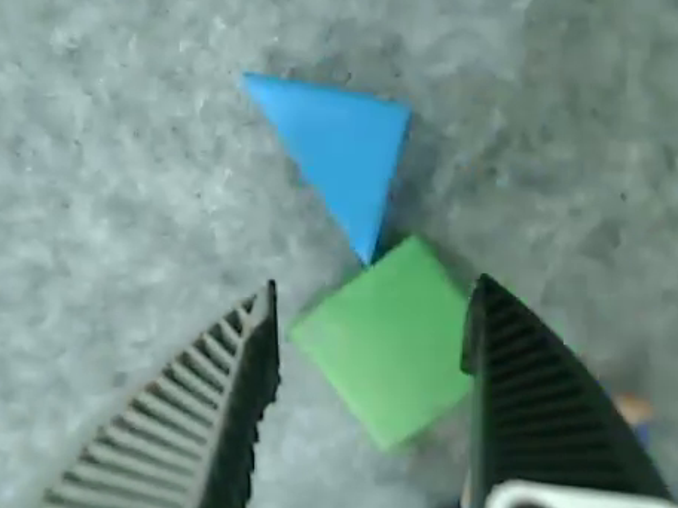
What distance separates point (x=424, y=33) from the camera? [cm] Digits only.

13.3

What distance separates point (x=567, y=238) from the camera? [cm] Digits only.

14.2

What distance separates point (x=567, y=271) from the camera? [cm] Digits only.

14.4

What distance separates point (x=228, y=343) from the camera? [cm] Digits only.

10.9

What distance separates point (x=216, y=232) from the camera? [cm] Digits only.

14.4

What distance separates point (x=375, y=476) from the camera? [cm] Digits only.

15.8

